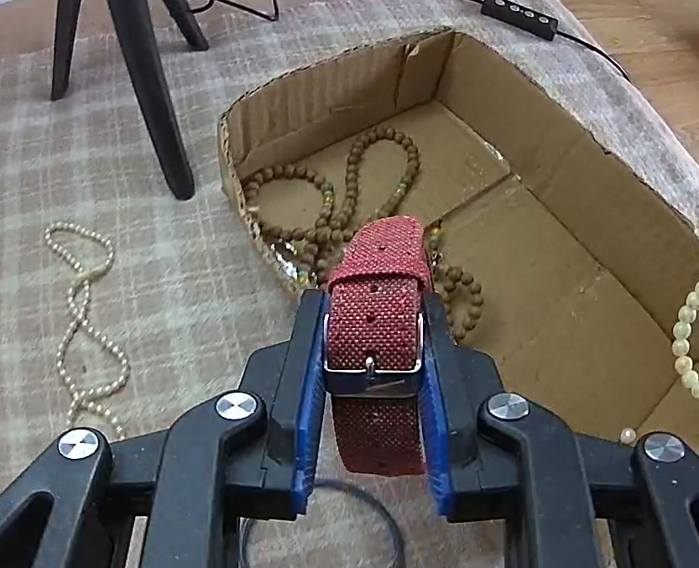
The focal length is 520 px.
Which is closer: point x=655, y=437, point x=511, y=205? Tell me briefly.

Point x=655, y=437 sits closer.

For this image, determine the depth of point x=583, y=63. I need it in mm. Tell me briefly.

That's 373mm.

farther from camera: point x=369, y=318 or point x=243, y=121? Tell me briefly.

Point x=243, y=121 is deeper.

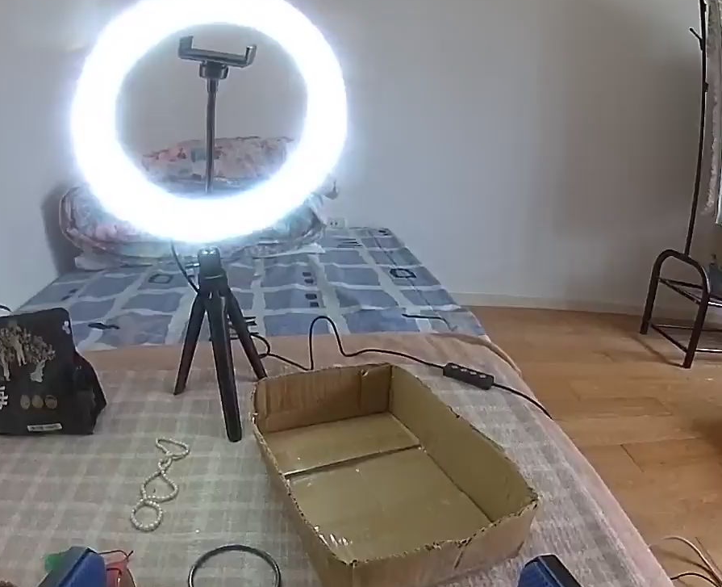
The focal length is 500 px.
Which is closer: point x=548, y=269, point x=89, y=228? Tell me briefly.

Point x=89, y=228 sits closer.

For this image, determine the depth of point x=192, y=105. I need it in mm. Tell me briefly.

That's 1593mm.

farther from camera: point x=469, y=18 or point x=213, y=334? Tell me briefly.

Point x=469, y=18 is deeper.

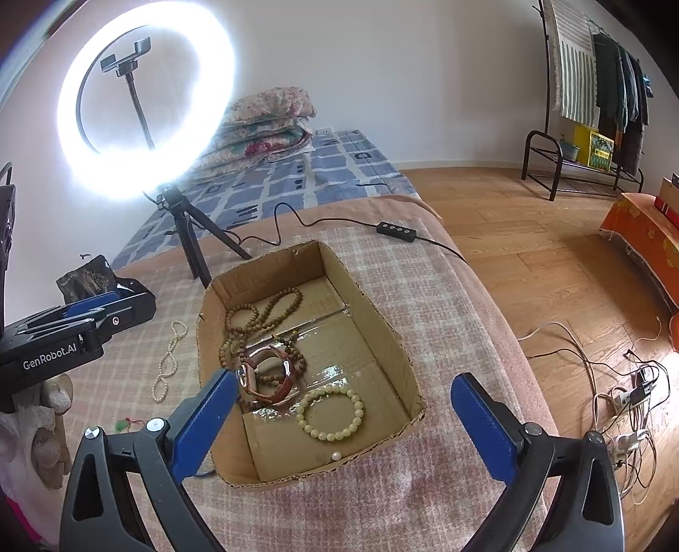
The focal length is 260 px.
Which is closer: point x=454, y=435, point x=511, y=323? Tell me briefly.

Point x=454, y=435 sits closer.

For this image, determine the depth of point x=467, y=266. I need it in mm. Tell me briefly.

That's 372mm.

